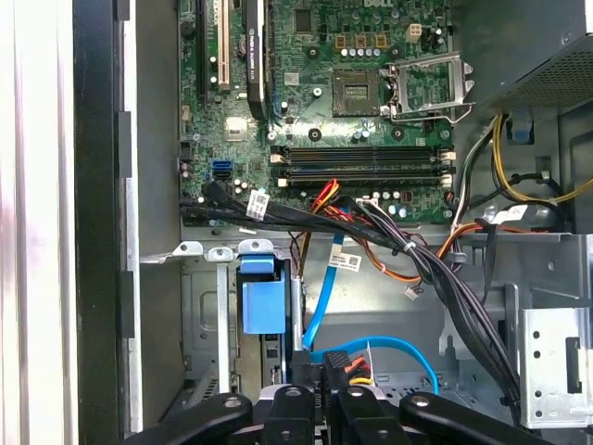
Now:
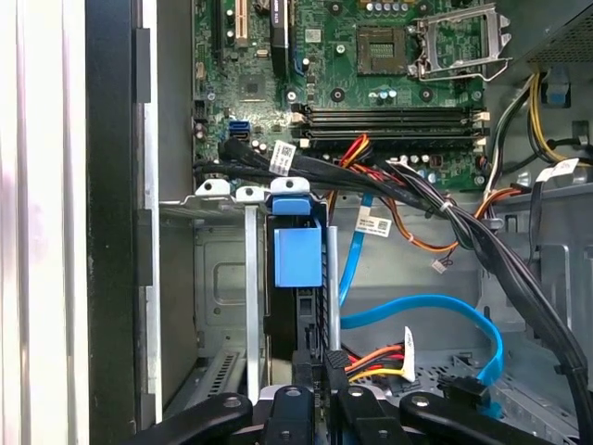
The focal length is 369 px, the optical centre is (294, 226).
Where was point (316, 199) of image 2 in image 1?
[280, 258]
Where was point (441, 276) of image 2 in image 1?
[413, 303]
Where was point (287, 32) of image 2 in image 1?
[263, 86]
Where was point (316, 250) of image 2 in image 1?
[280, 302]
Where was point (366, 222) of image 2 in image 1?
[338, 258]
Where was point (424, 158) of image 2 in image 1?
[395, 194]
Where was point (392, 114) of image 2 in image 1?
[365, 153]
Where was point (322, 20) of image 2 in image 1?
[300, 64]
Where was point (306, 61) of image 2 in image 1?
[284, 104]
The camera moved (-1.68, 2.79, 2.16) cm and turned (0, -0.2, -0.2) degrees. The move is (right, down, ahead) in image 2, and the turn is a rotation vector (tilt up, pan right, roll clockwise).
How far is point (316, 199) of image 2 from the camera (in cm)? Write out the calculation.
Same point in image 1: (280, 258)
Lens distortion: small
Corrected for the turn = (280, 258) rotated by (0, 0.2, 0.2) degrees = (281, 258)
Disparity in y = 258 - 199 = 59 px
Pixels from centre = 258 - 226 = 32 px
Depth = (focal length * move down - pixels from centre * move ahead) / disparity = (369 * 2.79 - 32 * 2.16) / 59 = (1029.51 - 69.12) / 59 = 960.39 / 59 = 16.3 cm
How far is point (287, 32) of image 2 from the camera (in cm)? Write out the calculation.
Same point in image 1: (263, 86)
Lens distortion: small
Corrected for the turn = (263, 86) rotated by (0, 0.2, 0.2) degrees = (265, 86)
Disparity in y = 86 - 32 = 54 px
Pixels from centre = 86 - 226 = -140 px
Depth = (focal length * move down - pixels from centre * move ahead) / disparity = (369 * 2.79 - (-140) * 2.16) / 54 = (1029.51 - (-302.4)) / 54 = 1331.91 / 54 = 24.7 cm
